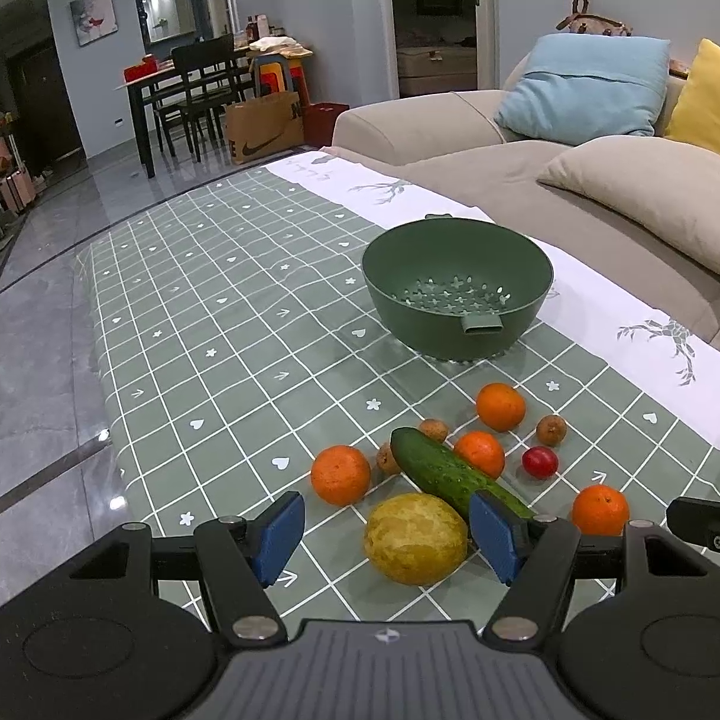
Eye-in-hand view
Q1. Compare the depth of the small red fruit at (x=540, y=460) and the rough yellow-green round fruit at (x=415, y=537). Which is farther?
A1. The small red fruit

Q2. Which is closer to the camera if you compare the cucumber at (x=428, y=463) and the green colander bowl at (x=458, y=289)?
A2. The cucumber

Q3. The rough yellow-green round fruit at (x=415, y=537) — how wide is it in reality? Answer in mm. No need to be exact.
A3. 66 millimetres

